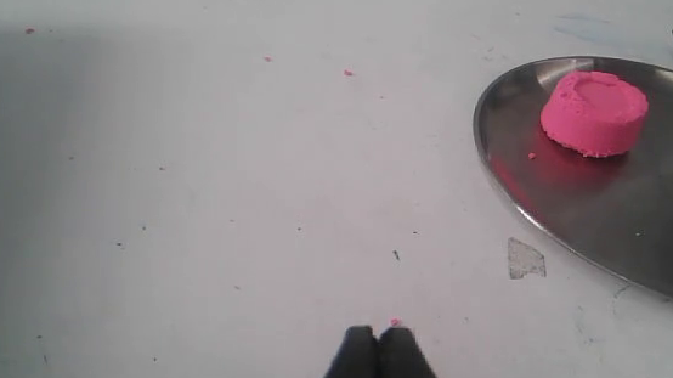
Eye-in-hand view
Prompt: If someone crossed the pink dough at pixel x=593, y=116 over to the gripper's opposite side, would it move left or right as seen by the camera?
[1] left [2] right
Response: 1

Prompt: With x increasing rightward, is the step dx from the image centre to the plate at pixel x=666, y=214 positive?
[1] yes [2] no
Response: 1

